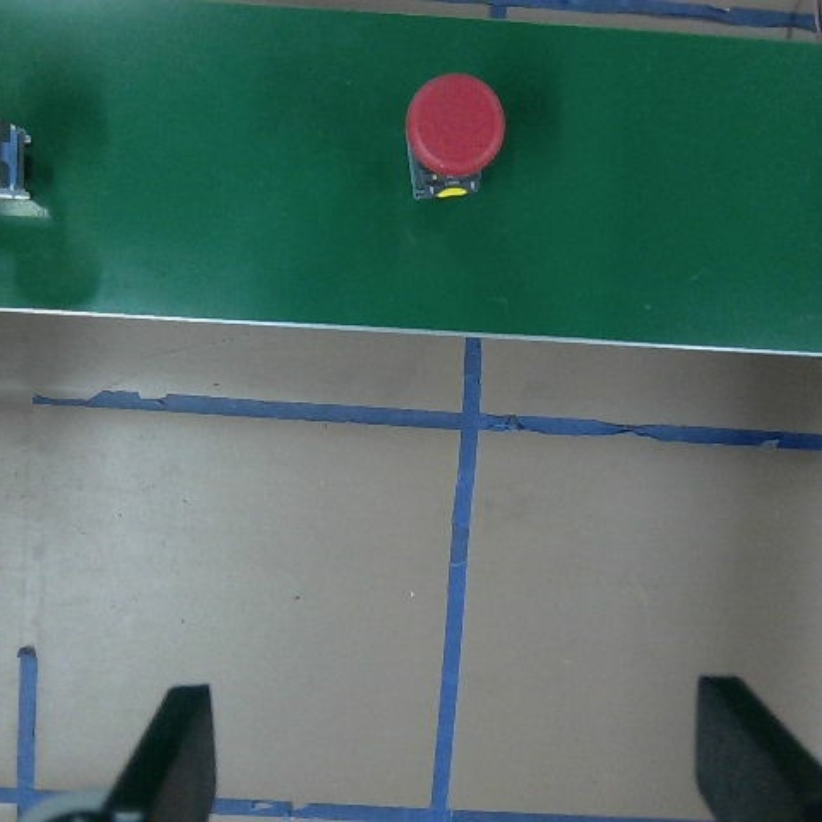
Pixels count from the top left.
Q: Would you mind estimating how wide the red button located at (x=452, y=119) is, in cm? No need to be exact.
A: approximately 4 centimeters
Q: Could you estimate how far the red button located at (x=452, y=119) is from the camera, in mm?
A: approximately 323 millimeters
